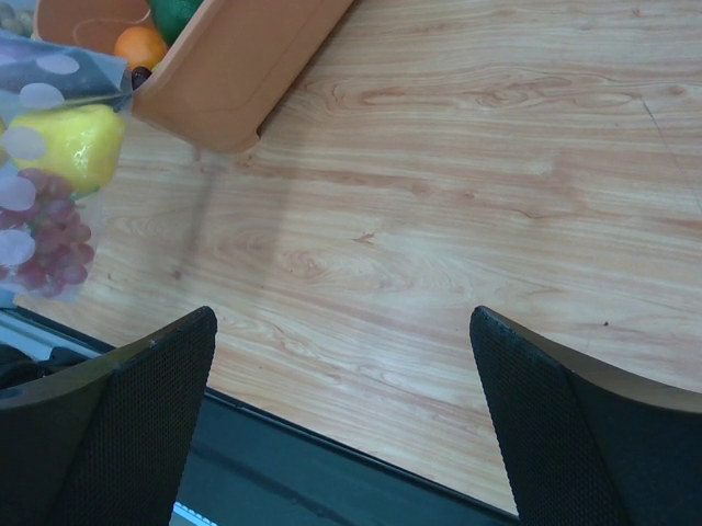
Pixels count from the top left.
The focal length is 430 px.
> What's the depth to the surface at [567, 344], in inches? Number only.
13.7
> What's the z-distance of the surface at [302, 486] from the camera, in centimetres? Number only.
41.9
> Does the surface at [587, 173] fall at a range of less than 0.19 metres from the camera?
no
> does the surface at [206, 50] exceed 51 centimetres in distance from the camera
no
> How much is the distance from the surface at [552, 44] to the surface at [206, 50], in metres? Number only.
0.322
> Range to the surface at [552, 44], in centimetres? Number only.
39.6
